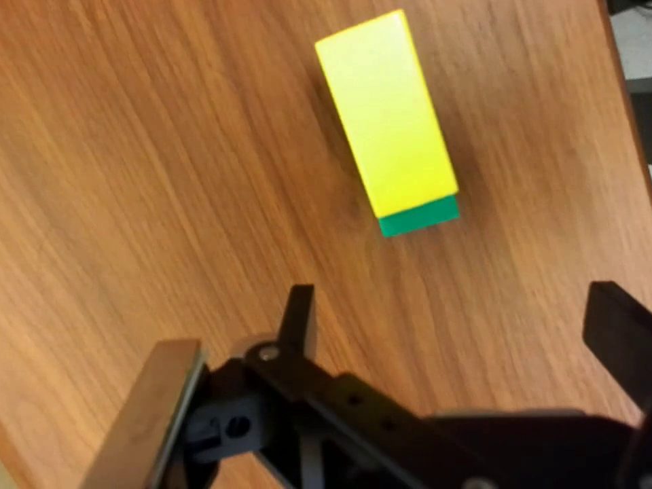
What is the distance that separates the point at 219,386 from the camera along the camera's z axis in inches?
4.43

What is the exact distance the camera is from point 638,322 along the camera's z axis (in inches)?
4.93

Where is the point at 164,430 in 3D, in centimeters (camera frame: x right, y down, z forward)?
(-2.8, 3.3, 9.0)

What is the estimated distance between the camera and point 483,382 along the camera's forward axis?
23.2 cm

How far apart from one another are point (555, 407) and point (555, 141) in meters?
0.12

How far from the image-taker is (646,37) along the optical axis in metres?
0.88

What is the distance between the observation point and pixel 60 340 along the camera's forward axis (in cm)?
24.4

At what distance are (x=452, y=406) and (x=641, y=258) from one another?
0.11m

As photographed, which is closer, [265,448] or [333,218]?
[265,448]

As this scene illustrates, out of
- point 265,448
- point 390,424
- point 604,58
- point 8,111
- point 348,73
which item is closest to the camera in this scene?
point 390,424

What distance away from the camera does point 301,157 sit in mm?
210

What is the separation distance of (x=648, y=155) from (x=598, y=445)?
537 millimetres

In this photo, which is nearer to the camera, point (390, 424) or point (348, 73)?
point (390, 424)

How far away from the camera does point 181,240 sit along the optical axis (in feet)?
0.74

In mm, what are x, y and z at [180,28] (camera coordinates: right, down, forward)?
(-57, -85, 201)

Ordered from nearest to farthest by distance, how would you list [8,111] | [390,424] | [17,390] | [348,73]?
[390,424]
[348,73]
[8,111]
[17,390]

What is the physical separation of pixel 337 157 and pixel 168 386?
12.9 cm

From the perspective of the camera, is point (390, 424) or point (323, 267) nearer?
point (390, 424)

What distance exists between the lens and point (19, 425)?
0.853 ft

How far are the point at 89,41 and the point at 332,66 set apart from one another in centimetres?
11.1

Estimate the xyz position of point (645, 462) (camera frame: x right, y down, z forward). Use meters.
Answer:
(0.047, 0.032, 0.070)

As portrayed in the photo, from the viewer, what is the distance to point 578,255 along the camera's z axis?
213mm

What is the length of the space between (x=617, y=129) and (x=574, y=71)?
3.0 cm
